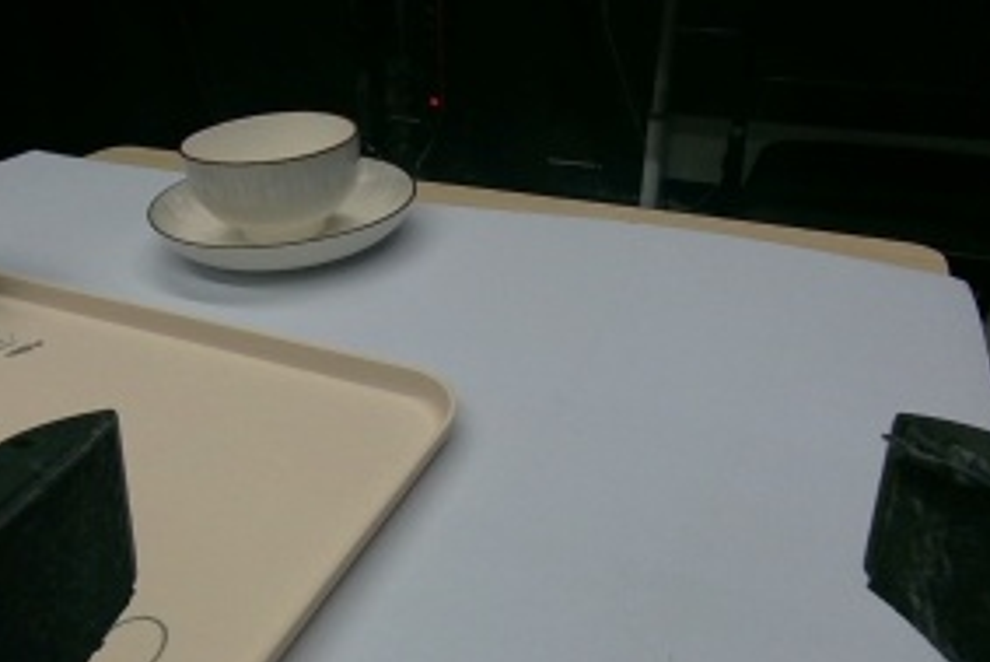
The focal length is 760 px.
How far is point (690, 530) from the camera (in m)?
0.283
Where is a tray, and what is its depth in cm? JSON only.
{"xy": [281, 432], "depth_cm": 34.1}
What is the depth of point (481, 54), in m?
1.835
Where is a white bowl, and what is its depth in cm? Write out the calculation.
Pixel: (246, 176)
Edges: (196, 192), (357, 160)
Span in pixels = √((357 - 196)² + (192 - 160)²) = 164 px
Real span ≈ 10.1 cm
Depth = focal length × real span / span in pixels = 760 × 10.1 / 164 = 46.8 cm
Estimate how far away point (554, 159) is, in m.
1.983
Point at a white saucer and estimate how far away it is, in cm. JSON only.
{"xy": [369, 215], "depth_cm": 51.3}
